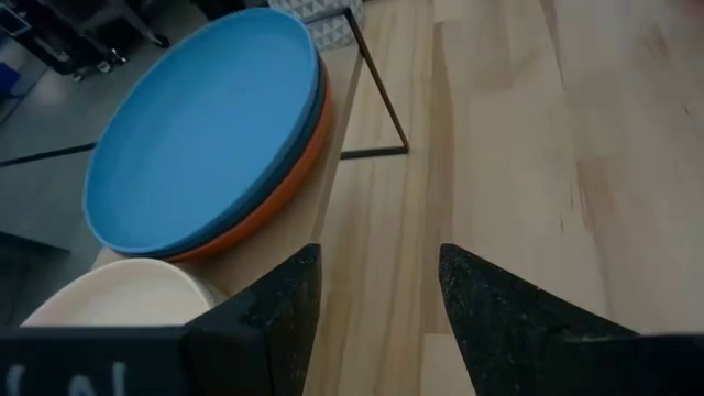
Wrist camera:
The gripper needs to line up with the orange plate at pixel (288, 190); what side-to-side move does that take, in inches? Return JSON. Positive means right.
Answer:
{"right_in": -1.9}
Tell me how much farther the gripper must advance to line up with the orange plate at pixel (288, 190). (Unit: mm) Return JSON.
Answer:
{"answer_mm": 96}
